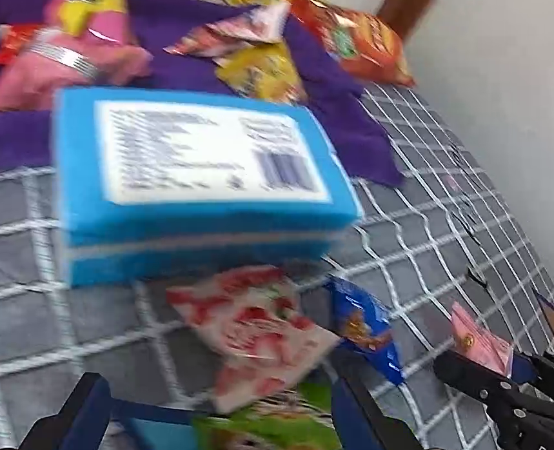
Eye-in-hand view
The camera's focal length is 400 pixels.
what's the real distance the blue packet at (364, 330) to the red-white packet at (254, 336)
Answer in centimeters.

Just about 7.2 cm.

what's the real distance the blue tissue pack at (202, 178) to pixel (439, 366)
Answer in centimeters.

Just about 16.7 cm.

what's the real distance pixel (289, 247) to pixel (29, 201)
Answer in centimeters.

Just about 14.9 cm.

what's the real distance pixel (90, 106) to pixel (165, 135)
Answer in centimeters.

Just about 4.1 cm.

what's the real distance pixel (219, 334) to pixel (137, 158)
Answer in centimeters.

Just about 9.0 cm.

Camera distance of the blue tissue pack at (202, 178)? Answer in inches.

I'd estimate 6.9 in.

